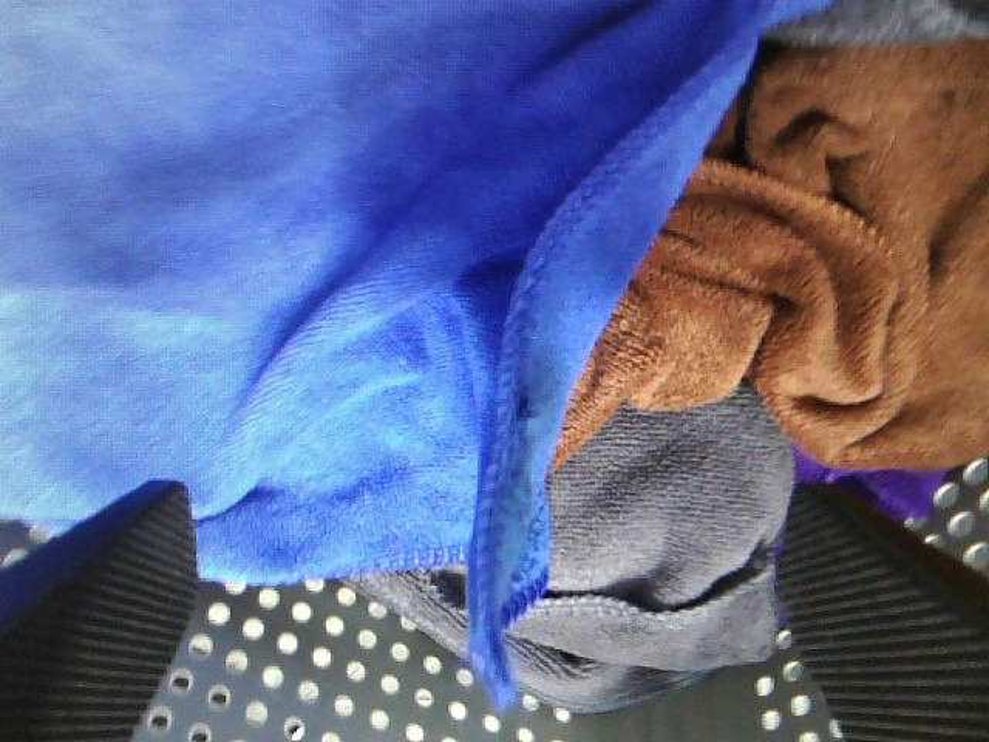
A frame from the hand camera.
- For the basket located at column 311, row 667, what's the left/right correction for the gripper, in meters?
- 0.049 meters left.
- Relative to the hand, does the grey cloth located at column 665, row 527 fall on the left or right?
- Right.
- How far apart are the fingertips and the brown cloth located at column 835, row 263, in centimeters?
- 10.5 centimeters.
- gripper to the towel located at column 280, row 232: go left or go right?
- Left.
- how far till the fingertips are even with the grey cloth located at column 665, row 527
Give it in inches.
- 2.3 inches.
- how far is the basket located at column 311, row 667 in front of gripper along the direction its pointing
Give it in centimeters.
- 6.7 centimeters.
